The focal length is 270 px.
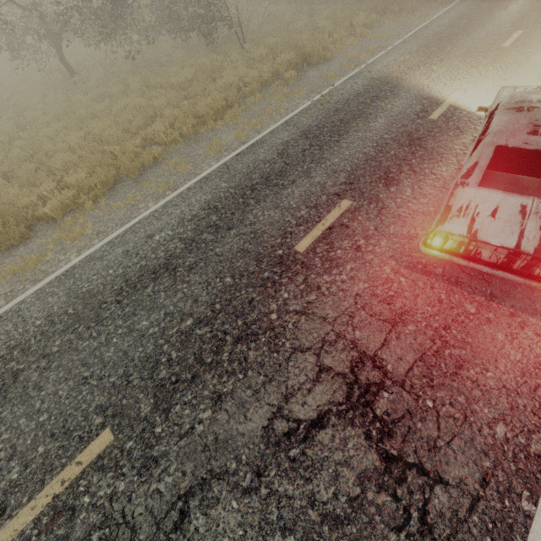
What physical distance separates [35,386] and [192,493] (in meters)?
2.76

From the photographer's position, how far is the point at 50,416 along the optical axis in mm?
3451

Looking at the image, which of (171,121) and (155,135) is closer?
(155,135)

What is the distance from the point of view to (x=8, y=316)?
4789 millimetres

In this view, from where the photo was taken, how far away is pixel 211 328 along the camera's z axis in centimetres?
384

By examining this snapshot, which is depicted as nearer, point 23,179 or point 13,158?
point 23,179

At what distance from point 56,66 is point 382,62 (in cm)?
1960

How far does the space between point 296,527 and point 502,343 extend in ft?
9.80

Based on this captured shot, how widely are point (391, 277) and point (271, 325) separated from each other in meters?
1.86

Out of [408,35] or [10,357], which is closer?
[10,357]

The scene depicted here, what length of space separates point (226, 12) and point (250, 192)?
1422cm

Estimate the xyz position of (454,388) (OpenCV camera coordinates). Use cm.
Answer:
(202, 130, 297)

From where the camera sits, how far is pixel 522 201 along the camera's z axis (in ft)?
10.4

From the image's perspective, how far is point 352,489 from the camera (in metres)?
2.58

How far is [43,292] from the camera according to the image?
16.5ft

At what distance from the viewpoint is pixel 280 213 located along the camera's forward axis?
5.15 m

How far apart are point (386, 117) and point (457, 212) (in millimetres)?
4630

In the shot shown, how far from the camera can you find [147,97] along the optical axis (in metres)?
11.2

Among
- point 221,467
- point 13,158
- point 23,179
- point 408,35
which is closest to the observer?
point 221,467

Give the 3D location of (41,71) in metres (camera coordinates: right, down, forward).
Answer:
(-15.80, -13.75, 18.69)

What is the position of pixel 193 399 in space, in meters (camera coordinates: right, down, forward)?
(-0.94, 1.57, 3.29)

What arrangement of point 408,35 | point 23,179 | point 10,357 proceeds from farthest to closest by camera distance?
point 408,35
point 23,179
point 10,357

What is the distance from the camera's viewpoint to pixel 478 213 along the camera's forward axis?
3.24 m
